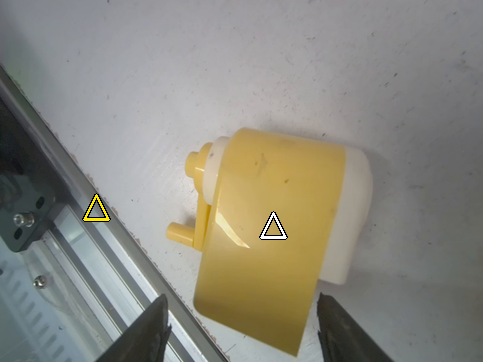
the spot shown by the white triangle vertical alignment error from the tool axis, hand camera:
up 3.9 centimeters
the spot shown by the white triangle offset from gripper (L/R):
right 1.3 centimeters
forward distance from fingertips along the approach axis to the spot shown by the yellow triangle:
7.0 centimeters
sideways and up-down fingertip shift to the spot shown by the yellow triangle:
left 10.7 centimeters, up 0.4 centimeters
